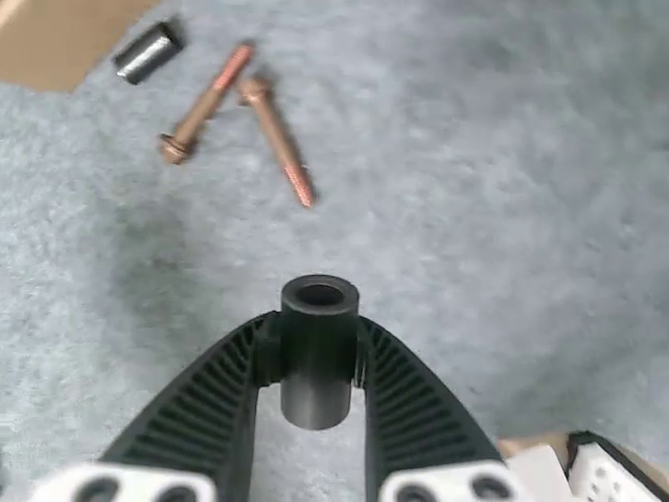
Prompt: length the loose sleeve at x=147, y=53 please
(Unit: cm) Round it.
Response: 4

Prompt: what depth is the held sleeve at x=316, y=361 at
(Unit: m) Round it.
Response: 0.11

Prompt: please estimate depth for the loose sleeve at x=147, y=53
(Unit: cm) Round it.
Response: 25

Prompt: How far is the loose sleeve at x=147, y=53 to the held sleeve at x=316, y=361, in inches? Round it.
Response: 9

